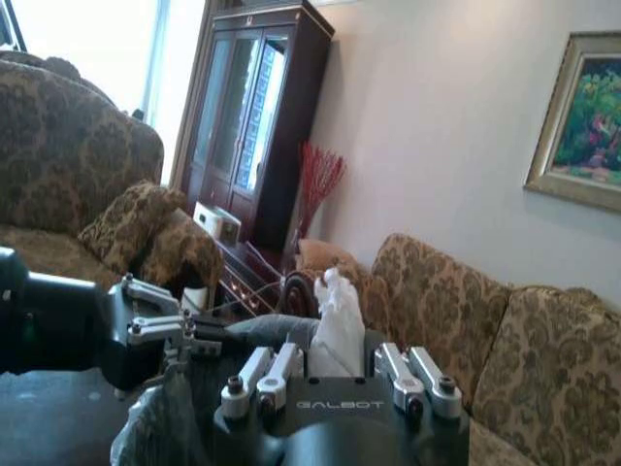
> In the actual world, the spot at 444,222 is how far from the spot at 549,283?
roughly 0.62 m
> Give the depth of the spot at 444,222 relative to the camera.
roughly 2.07 m
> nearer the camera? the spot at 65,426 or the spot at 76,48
the spot at 65,426
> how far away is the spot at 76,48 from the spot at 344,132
roughly 2.76 m
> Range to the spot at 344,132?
roughly 2.73 m
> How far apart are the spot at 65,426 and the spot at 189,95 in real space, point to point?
roughly 3.72 m
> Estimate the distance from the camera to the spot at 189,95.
roughly 3.81 m
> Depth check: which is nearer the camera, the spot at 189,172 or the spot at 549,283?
the spot at 549,283
